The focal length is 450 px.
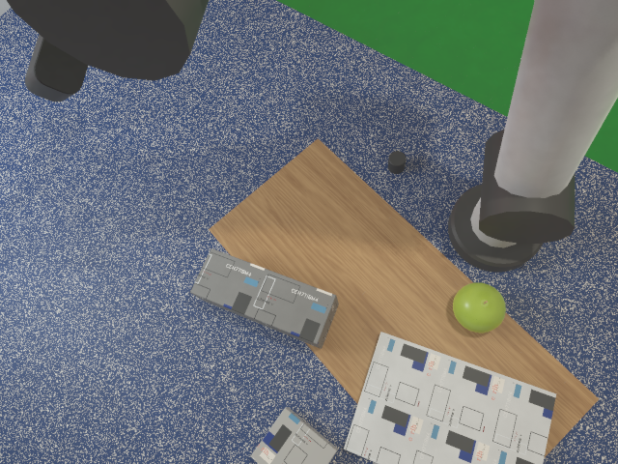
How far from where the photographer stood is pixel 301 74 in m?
0.83

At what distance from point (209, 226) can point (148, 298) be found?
5.88 inches

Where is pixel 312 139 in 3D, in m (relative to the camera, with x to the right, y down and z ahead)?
(0.006, -0.161, 0.783)

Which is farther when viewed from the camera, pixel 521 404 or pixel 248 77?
pixel 248 77

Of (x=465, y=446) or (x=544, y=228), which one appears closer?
(x=544, y=228)

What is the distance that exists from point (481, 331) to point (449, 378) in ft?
0.26

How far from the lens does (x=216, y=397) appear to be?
653 mm

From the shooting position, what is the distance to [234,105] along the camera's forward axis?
2.713 feet

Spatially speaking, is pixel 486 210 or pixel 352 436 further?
pixel 352 436

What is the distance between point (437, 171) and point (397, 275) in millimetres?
190

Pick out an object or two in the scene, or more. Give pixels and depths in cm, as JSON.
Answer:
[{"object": "box", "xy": [294, 443], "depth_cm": 59.4}, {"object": "cylinder", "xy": [397, 162], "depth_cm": 71.5}, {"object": "book", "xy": [445, 411], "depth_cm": 59.8}]

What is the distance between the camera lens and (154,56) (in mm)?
264

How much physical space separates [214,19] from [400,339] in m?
0.71

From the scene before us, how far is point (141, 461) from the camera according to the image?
2.086 feet

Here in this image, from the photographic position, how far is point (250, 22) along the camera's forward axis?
891mm

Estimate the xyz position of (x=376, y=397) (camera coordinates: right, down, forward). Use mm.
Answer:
(92, 227, 614)

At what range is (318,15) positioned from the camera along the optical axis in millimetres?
1849

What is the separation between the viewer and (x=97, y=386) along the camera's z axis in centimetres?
68.0
